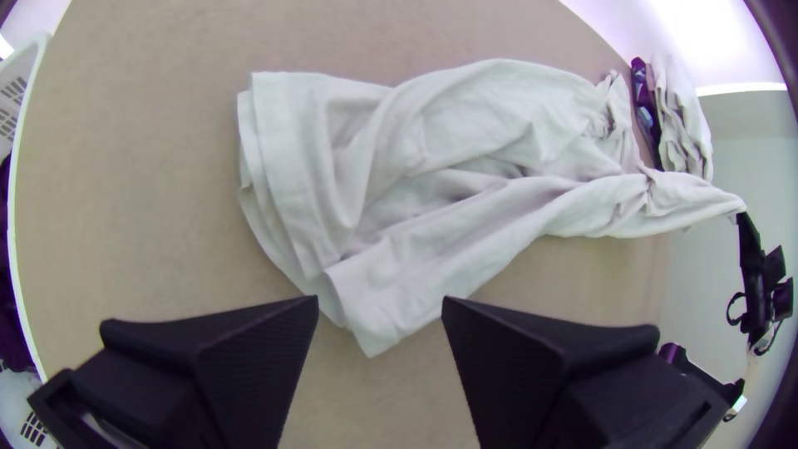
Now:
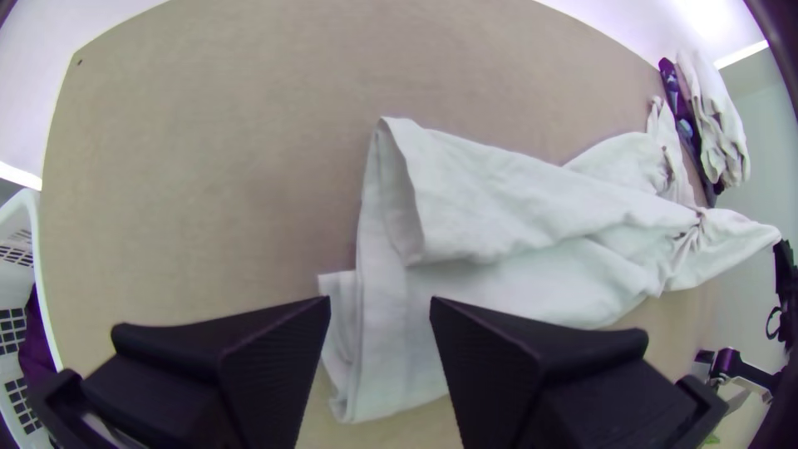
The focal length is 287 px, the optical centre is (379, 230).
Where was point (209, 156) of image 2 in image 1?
out of view
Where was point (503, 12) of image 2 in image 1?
out of view
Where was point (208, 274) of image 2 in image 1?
[173, 63]
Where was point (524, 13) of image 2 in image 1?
out of view
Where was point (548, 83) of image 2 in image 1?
[488, 10]
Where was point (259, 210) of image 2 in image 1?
[228, 26]
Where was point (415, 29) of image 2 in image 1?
out of view
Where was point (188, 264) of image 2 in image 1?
[161, 57]
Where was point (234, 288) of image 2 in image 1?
[189, 72]
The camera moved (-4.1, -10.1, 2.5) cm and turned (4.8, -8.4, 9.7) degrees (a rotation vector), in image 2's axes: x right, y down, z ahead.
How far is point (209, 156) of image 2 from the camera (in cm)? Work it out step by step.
Same point in image 1: out of view, so can't triangulate
Depth by eye ≈ 13.9 cm
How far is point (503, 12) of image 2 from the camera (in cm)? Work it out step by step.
Same point in image 1: out of view, so can't triangulate
Depth by eye ≈ 19.9 cm
